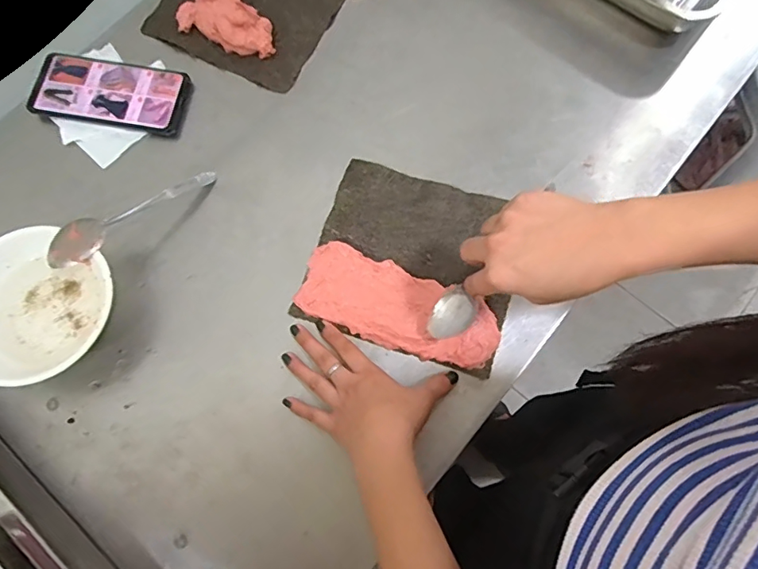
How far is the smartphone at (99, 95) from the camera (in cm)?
54.5
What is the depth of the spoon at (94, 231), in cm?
48.5
